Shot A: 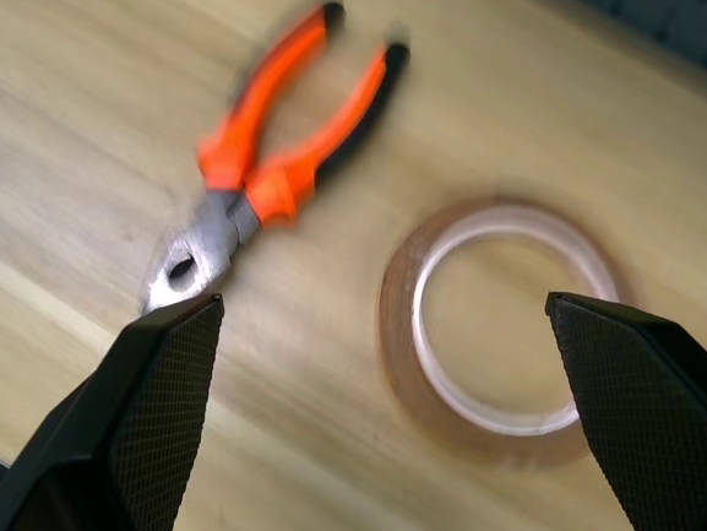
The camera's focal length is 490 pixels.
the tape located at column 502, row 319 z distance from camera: 20.0 centimeters
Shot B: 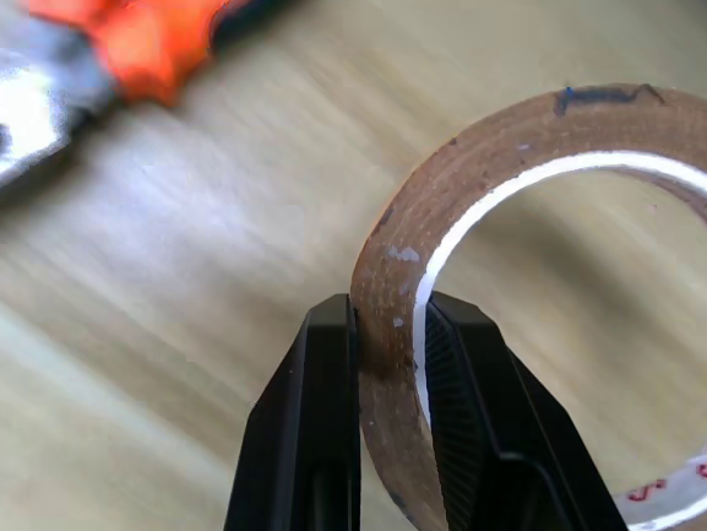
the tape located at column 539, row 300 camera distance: 15.0 centimeters
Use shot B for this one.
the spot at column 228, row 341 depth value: 13.8 centimeters
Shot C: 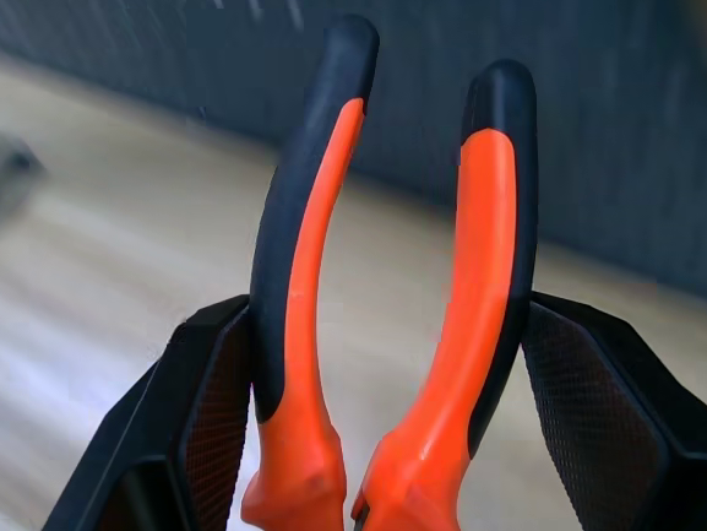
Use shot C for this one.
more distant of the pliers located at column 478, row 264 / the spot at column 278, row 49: the spot at column 278, row 49
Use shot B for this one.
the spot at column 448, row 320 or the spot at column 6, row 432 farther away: the spot at column 6, row 432
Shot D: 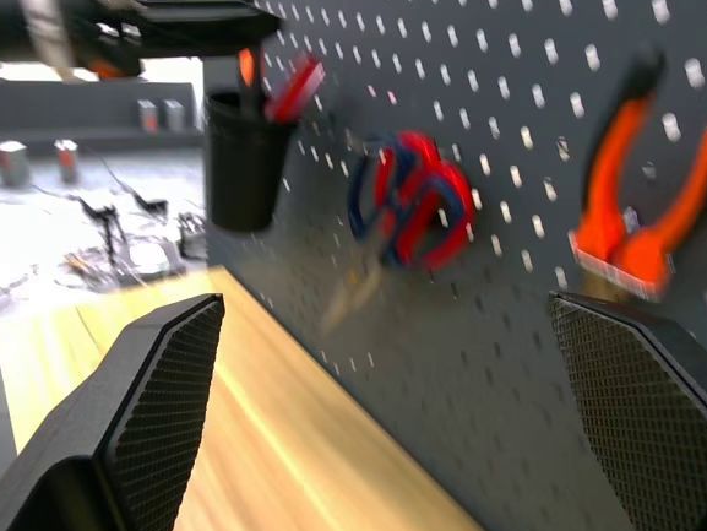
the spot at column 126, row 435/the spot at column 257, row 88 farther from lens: the spot at column 257, row 88
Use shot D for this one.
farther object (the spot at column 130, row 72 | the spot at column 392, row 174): the spot at column 392, row 174
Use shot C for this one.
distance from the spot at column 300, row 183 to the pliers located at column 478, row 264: 3.5 centimeters
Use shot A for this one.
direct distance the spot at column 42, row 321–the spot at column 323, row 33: 16.5 centimeters
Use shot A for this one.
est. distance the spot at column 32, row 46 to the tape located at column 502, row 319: 22.7 centimeters
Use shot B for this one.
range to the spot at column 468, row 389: 6.8 centimeters
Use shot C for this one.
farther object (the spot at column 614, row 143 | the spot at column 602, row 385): the spot at column 614, row 143
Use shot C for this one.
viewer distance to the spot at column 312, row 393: 8.3 centimeters
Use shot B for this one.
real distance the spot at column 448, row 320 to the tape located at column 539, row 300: 8.1 centimeters
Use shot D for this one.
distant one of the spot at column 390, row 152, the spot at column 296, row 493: the spot at column 296, row 493
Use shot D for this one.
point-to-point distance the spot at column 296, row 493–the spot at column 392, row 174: 27.6 centimeters
